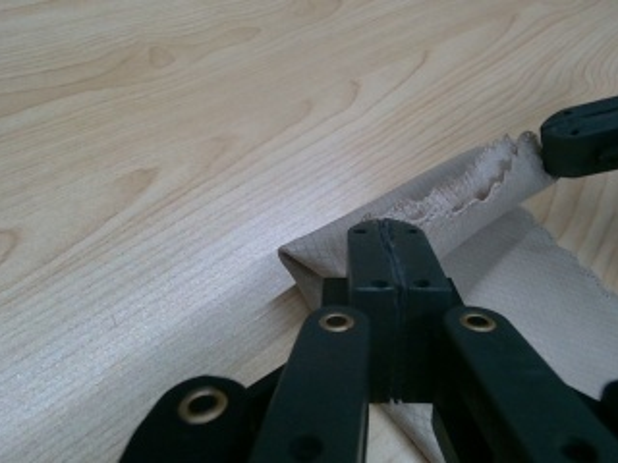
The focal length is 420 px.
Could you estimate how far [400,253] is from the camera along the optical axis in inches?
3.63

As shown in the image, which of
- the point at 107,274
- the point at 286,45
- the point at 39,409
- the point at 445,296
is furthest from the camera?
the point at 286,45

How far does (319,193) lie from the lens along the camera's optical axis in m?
0.182

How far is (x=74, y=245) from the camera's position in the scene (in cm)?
15.0

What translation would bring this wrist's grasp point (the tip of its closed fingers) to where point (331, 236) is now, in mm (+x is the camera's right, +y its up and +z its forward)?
(-11, 6, 24)

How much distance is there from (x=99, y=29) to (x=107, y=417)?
17.7 cm

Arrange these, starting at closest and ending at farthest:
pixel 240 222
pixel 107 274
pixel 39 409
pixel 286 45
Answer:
pixel 39 409 < pixel 107 274 < pixel 240 222 < pixel 286 45

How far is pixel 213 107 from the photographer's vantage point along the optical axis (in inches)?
7.72

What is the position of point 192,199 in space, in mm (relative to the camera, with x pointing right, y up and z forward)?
(-46, 13, 169)

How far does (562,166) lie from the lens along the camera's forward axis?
0.523ft

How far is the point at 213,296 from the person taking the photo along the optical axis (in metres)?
0.150

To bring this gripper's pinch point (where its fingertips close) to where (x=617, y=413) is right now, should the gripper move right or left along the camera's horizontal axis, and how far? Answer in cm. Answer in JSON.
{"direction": "right", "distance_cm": 2.2}

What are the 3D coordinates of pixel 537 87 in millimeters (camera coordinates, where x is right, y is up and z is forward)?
(149, 94, 261)

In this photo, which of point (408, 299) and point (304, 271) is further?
point (304, 271)

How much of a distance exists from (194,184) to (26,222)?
0.058 meters

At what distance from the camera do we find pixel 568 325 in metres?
0.171

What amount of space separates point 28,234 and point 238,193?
0.240 ft

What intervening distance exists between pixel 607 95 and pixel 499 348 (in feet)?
0.984

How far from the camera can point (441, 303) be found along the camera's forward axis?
0.078 metres

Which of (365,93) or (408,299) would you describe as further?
(365,93)

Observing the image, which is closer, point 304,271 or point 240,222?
point 304,271

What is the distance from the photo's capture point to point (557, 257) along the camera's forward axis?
0.618ft

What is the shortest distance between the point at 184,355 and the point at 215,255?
1.47 inches

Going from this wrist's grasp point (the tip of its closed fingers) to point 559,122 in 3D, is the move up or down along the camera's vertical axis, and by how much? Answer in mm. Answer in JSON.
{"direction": "up", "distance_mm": 51}

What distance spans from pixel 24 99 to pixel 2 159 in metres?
0.031

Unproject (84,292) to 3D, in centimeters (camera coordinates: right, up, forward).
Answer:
(-7.3, -2.0, 14.2)

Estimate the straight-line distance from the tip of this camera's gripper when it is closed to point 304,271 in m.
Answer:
0.035
